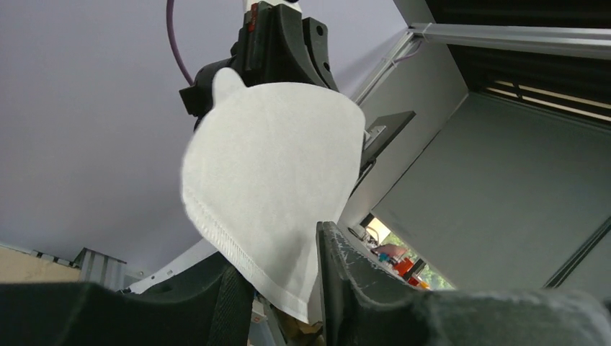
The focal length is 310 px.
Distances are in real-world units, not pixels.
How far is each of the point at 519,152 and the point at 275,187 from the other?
9.718 feet

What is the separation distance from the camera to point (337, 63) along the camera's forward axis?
2.591 ft

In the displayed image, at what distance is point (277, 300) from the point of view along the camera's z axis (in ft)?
0.444

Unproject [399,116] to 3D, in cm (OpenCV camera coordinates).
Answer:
(22.7, -15.2, 78.8)

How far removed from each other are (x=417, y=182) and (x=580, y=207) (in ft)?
3.833

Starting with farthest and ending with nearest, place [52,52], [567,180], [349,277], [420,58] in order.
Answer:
[420,58] → [567,180] → [52,52] → [349,277]

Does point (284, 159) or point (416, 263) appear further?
point (416, 263)

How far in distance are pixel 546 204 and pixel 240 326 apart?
2799mm

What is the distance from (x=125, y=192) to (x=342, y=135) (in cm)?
66.4

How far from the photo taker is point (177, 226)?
0.773 m

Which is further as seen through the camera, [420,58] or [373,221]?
[373,221]

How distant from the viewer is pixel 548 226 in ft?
7.146

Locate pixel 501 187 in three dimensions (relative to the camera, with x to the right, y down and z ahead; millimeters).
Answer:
(1541, 89, 2470)

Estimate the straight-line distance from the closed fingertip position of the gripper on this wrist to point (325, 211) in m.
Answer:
0.023

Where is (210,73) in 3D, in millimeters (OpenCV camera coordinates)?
(-94, -96, 290)

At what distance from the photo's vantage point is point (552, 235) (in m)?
2.141

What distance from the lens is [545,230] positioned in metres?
2.176

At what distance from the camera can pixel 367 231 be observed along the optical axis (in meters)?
3.020

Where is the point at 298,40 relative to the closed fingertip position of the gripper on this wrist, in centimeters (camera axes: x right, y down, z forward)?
(-0.1, -12.4, 7.9)

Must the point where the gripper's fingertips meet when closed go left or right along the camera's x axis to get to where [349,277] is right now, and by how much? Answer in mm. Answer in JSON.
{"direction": "right", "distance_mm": 18}

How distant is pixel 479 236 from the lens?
238.0 centimetres

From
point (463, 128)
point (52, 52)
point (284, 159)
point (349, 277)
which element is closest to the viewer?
point (349, 277)

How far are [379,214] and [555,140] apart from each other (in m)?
1.530

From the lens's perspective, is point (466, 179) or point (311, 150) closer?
point (311, 150)

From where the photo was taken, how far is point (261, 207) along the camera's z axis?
0.133 m

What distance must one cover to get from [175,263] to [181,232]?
27.4cm

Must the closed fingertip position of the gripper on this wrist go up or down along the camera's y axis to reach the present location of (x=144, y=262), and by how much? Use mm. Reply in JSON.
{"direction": "down", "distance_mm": 194}
